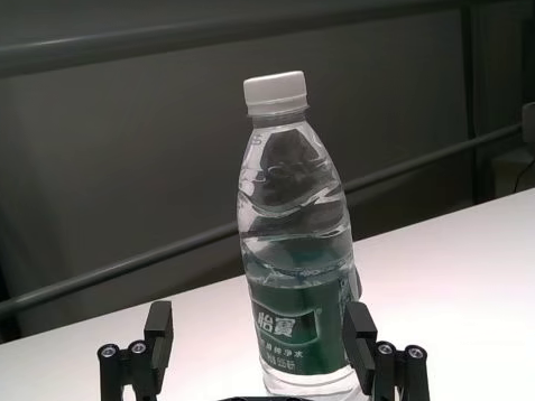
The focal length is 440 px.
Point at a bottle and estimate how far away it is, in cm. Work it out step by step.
Pixel: (297, 273)
Endpoints: (269, 77), (321, 393)
Apparent size = sqrt((321 - 269)^2 + (393 - 77)^2) = 320 px
Physical size: about 16.9 cm
Distance = focal length * physical size / apparent size = 440 * 16.9 / 320 = 23.2 cm
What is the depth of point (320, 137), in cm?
101.2
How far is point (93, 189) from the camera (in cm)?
81.6
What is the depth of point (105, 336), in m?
0.433
